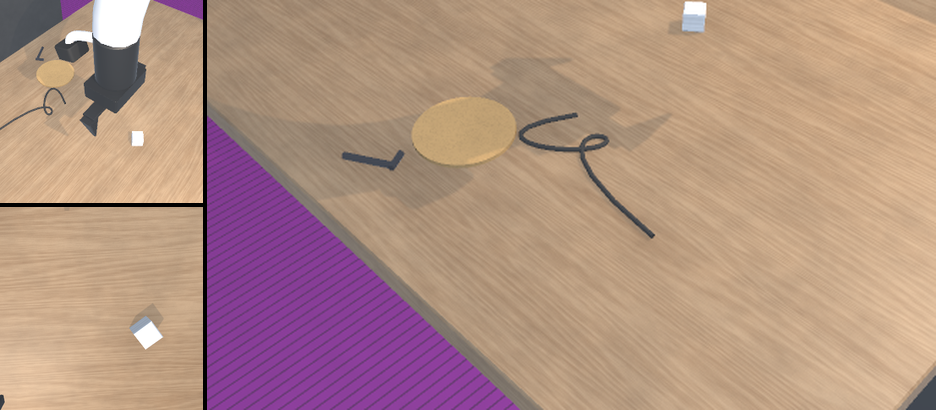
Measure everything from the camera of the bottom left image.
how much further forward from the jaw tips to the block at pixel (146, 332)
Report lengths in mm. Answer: 129 millimeters
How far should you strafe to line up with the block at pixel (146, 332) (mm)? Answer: right 56 millimeters
